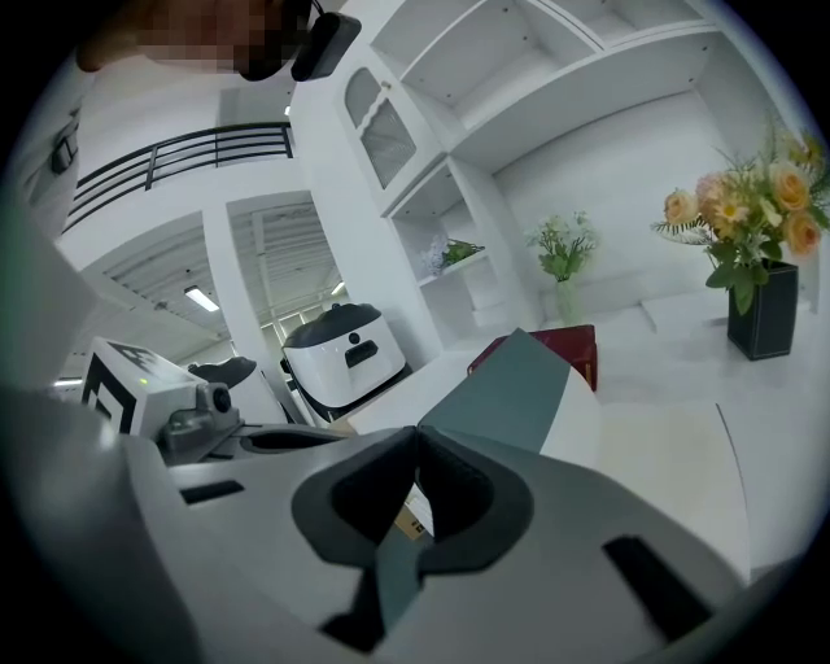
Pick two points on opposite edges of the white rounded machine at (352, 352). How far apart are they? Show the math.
Real size: about 52.6 cm
Edges: (297, 384), (389, 332)
Size in the image = sqrt((389 - 297)^2 + (384 - 332)^2) = 106 px
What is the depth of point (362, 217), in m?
1.08
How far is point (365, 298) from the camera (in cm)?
144.6
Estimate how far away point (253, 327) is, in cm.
117.2
